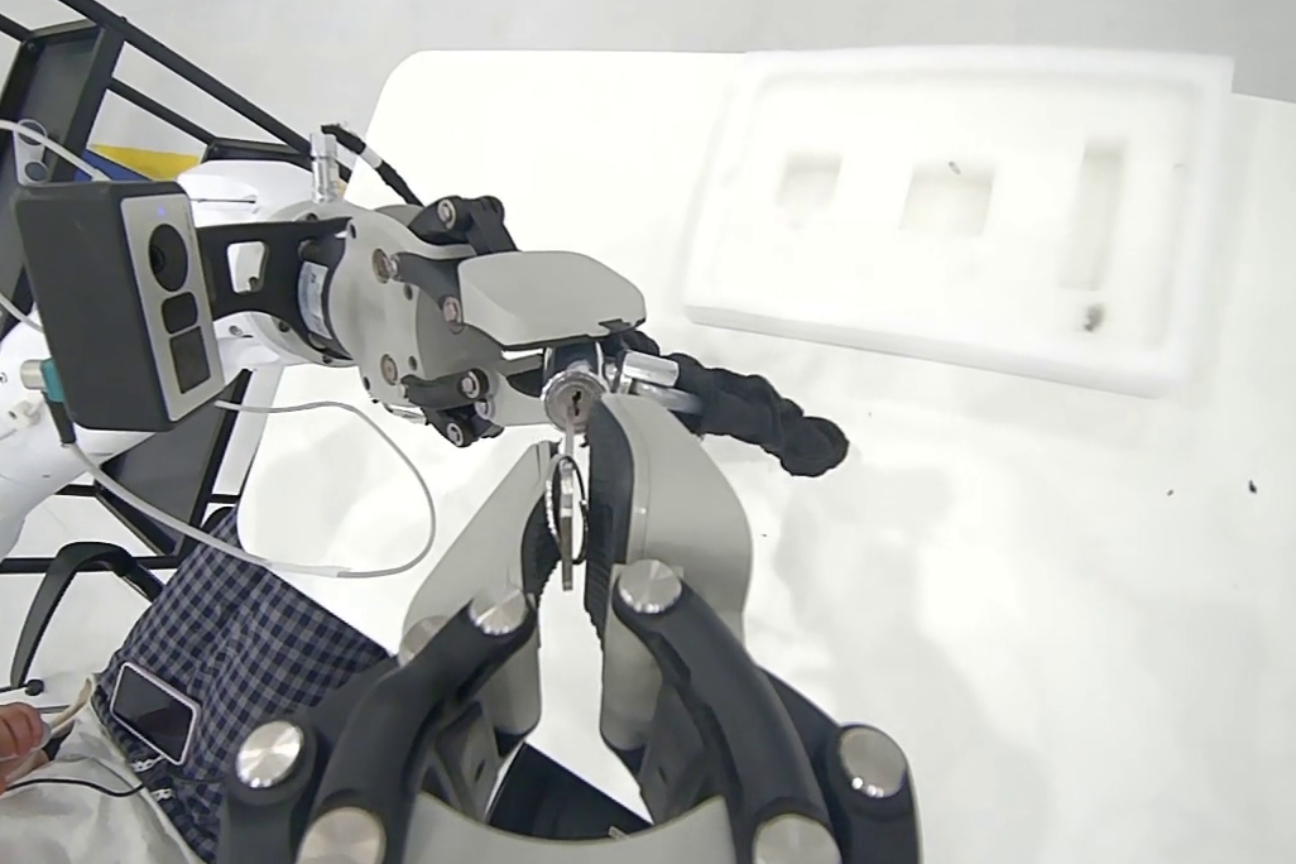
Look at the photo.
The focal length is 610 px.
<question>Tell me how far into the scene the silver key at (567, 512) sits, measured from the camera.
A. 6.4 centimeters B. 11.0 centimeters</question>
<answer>B</answer>
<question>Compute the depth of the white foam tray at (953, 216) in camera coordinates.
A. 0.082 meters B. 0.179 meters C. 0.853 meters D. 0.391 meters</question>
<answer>D</answer>
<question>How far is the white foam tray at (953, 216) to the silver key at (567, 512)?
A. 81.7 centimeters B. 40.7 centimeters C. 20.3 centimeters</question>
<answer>B</answer>
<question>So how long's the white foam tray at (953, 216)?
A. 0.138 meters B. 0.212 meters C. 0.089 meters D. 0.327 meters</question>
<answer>D</answer>
